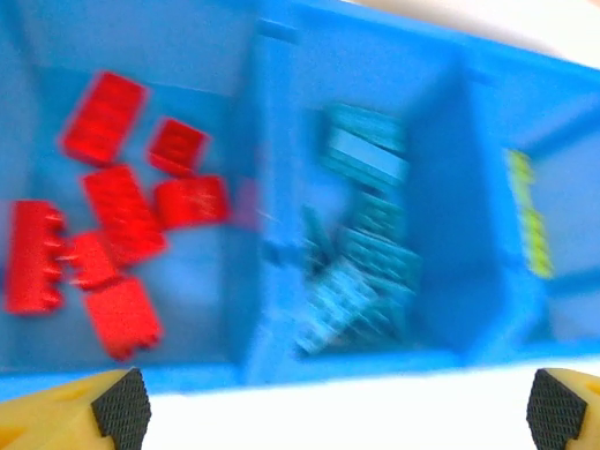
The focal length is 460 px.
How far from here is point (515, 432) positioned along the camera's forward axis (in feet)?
1.21

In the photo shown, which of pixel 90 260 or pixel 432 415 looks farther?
pixel 432 415

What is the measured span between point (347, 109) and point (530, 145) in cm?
19.9

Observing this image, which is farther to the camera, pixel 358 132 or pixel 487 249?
pixel 358 132

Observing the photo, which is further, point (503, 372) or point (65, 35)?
point (503, 372)

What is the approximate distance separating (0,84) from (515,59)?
33.4cm

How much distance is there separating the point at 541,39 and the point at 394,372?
1.182 ft

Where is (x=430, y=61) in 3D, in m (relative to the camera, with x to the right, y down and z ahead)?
(0.097, -0.120, 0.327)

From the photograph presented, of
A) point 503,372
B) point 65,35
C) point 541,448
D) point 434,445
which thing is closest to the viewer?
point 541,448

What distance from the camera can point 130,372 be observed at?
0.09m

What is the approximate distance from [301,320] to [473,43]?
0.791 ft

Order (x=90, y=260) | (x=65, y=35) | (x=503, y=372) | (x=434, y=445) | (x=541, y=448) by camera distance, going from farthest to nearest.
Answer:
(x=503, y=372) > (x=434, y=445) > (x=65, y=35) > (x=90, y=260) > (x=541, y=448)

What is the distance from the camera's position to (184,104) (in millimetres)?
349

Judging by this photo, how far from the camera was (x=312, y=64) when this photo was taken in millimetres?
328

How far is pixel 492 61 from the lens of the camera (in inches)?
12.90

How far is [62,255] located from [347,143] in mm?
212

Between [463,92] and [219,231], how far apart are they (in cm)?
20.2

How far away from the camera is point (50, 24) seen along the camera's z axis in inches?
11.24

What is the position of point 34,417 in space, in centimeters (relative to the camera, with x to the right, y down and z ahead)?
(-4.2, 3.0, 7.4)

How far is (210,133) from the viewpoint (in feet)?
1.15

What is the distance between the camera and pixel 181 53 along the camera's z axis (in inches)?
12.41

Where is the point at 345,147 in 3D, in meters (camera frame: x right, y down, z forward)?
(0.036, -0.061, 0.355)

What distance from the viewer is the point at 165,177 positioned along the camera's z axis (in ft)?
1.08
